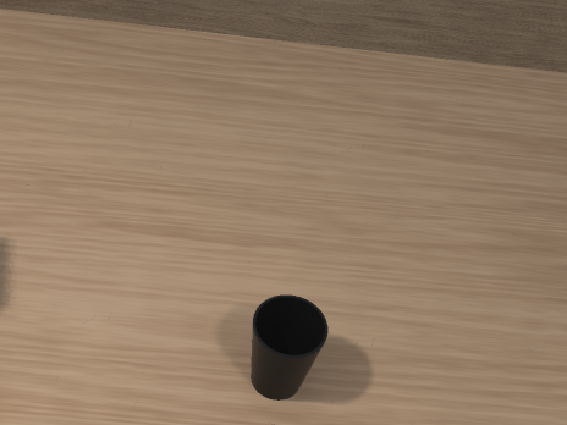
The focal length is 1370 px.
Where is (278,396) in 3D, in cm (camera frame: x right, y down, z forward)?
(-0.6, 18.8, 140.5)

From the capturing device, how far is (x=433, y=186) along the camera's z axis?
1639 millimetres

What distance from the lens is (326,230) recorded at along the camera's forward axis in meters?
1.569

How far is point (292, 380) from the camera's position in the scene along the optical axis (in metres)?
1.378

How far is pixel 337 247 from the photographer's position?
1.556 m

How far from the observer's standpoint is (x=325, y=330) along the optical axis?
136.0 centimetres

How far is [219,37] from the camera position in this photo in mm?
1747

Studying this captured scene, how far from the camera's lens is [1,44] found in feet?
5.508

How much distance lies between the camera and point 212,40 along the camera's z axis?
174.1cm
